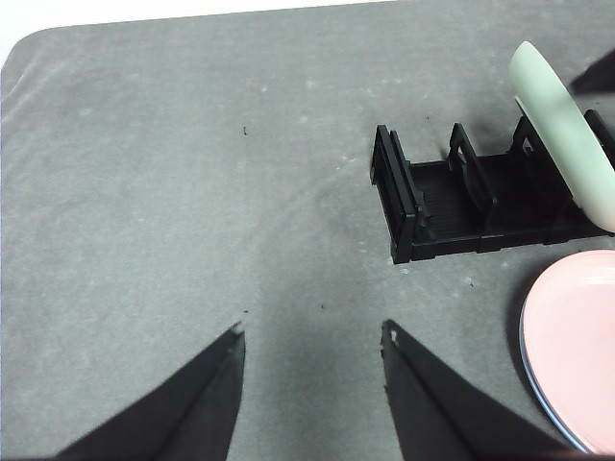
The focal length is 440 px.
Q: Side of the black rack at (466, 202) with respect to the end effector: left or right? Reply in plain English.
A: In this image, the black rack at (466, 202) sits on the gripper's right.
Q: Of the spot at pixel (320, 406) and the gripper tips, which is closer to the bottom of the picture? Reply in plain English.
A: The spot at pixel (320, 406) is closer to the bottom edge than the gripper tips.
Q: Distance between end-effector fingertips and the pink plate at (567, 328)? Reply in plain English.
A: Distance from the claw tips to the pink plate at (567, 328) is estimated at 349 mm.
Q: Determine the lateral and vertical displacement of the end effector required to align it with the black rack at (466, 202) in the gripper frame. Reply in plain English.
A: The in-plane displacement from the gripper axis to the black rack at (466, 202) amounts to 161 mm right and 64 mm down.
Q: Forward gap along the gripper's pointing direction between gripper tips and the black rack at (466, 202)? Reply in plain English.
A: Measured along the approach axis, the fingertips are short of the black rack at (466, 202) by 344 mm.
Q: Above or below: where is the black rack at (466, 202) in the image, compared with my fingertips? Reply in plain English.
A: In the image, the black rack at (466, 202) is above the fingertips.
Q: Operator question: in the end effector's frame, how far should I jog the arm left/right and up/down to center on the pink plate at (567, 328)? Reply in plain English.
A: The sideways and vertical offset from the gripper's axis to the pink plate at (567, 328) is 221 mm right and 145 mm down.
